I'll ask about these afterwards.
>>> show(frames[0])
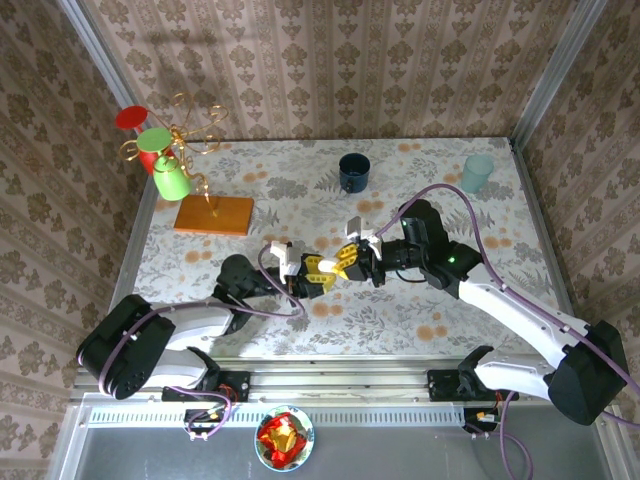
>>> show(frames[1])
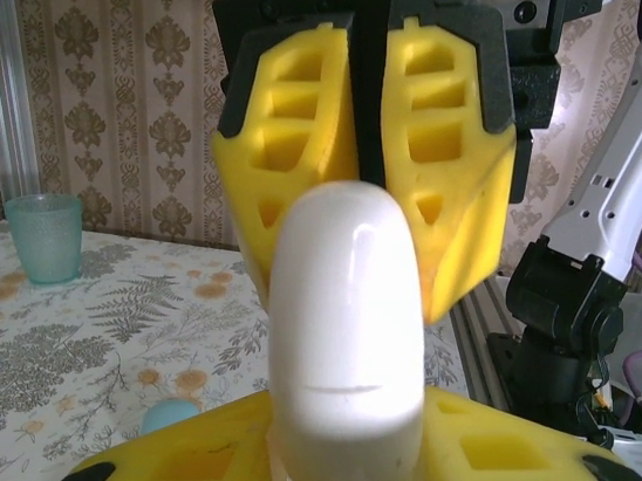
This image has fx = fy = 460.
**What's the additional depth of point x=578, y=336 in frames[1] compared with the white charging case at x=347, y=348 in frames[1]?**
12in

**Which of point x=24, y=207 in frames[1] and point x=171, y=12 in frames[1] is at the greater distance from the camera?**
point x=171, y=12 in frames[1]

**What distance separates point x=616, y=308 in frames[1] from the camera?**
14in

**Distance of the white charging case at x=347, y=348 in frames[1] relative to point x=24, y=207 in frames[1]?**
24in

